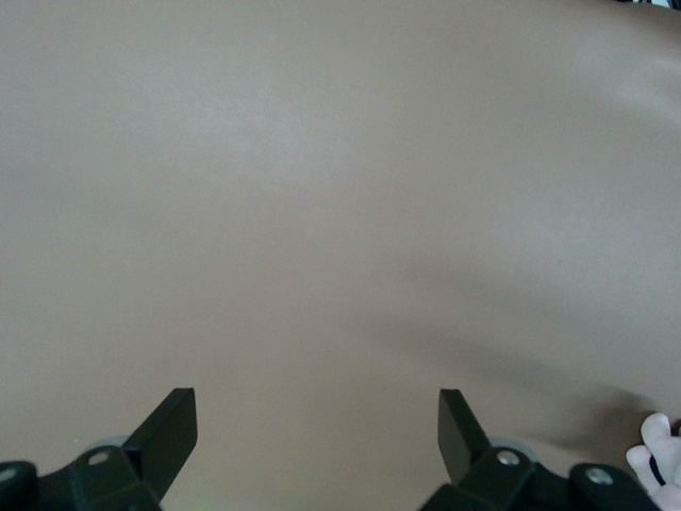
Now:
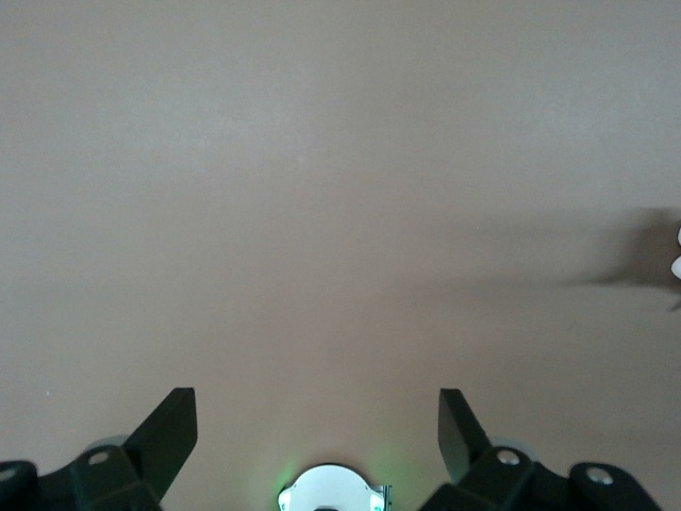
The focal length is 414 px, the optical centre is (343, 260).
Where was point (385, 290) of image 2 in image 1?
[348, 382]
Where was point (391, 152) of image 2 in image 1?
[398, 254]
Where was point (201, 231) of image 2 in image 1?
[184, 263]
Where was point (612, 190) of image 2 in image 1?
[595, 361]
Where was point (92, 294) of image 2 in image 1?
[46, 286]
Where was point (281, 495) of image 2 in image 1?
out of view
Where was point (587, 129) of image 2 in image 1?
[590, 297]
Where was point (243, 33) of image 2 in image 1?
[294, 90]
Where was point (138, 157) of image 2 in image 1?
[146, 169]
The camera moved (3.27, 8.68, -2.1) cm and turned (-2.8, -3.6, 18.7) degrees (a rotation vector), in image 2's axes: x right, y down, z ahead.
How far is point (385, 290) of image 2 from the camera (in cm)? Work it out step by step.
Match in image 1: (348, 382)
Lens distortion: small
Corrected for the turn = (348, 382) rotated by (2.8, 3.6, -18.7) degrees = (409, 349)
Disparity in y = 349 - 290 = 59 px
Pixels from centre = 349 - 260 = 89 px
Depth = (focal length · move down - pixels from centre · move ahead) / disparity = (414 · 8.68 - 89 · (-2.1)) / 59 = (3593.52 - (-186.9)) / 59 = 3780.42 / 59 = 64.1 cm
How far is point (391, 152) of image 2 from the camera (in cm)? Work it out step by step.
Match in image 1: (398, 254)
Lens distortion: small
Corrected for the turn = (398, 254) rotated by (2.8, 3.6, -18.7) degrees = (416, 212)
Disparity in y = 212 - 152 = 60 px
Pixels from centre = 212 - 260 = -48 px
Depth = (focal length · move down - pixels from centre · move ahead) / disparity = (414 · 8.68 - (-48) · (-2.1)) / 60 = (3593.52 - 100.8) / 60 = 3492.72 / 60 = 58.2 cm
